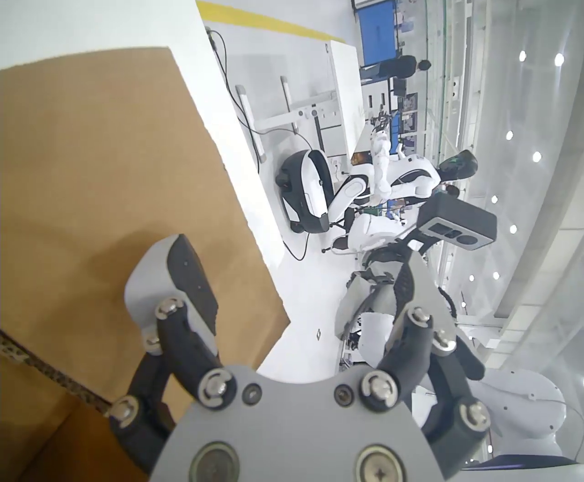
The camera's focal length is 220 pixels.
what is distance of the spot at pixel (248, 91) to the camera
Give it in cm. Looks like 150.6 cm.
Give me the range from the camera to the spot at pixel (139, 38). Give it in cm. That's 24.7 cm.
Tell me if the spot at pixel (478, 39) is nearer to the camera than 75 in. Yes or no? No.
